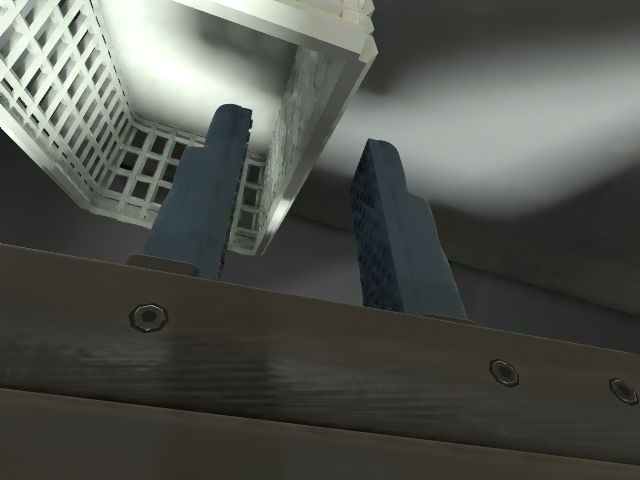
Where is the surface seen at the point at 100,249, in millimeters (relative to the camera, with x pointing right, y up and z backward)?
(-199, -9, -421)

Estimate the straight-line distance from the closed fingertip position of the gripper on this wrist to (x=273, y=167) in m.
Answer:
0.12

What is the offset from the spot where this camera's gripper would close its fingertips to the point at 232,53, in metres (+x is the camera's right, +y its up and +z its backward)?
(-0.038, 0.063, -0.079)

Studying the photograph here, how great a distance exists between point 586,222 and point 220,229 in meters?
0.31

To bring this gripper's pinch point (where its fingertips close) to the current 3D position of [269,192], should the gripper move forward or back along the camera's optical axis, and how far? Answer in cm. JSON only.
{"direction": "forward", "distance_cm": 11.1}

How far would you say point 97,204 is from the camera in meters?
0.31

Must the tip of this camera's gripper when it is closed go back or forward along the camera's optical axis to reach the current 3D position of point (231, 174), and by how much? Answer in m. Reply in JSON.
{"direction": "back", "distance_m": 0.039}

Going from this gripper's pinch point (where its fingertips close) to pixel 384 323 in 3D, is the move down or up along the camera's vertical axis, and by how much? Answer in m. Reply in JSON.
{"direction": "down", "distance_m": 0.041}

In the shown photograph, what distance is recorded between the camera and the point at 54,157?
9.40 inches

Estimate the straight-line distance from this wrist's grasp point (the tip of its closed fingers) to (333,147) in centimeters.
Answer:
16.1

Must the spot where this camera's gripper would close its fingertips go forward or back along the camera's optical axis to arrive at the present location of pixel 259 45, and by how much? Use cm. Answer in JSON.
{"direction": "forward", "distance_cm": 6.8}

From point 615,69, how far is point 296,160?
13.6cm

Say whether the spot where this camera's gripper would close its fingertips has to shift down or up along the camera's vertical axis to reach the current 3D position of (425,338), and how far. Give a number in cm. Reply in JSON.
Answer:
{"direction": "down", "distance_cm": 4.4}

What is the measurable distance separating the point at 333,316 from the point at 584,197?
282mm

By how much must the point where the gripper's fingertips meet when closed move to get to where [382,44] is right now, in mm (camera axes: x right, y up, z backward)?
(33, 57, -53)

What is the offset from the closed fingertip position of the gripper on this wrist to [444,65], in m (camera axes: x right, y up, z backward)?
(0.061, 0.049, -0.057)

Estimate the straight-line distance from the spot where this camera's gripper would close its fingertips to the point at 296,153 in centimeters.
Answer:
0.7

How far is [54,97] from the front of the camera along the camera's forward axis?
0.22 meters

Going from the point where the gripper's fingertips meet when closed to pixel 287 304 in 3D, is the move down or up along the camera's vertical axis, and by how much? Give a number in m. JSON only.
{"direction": "down", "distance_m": 0.038}

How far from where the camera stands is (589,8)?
162 mm
